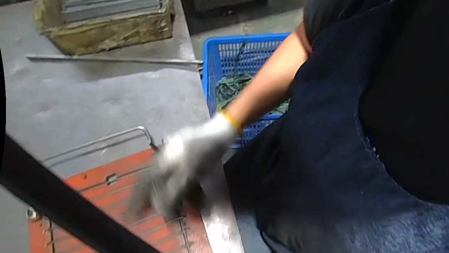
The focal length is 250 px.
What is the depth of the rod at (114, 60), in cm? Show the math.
Endpoints: (26, 57), (203, 62)
Actual size ≈ 36.8 cm
Apparent size = sqrt((203 - 26)^2 + (62 - 57)^2) = 177 px
Distance = focal length * actual size / apparent size = 250 * 36.8 / 177 = 52.0 cm
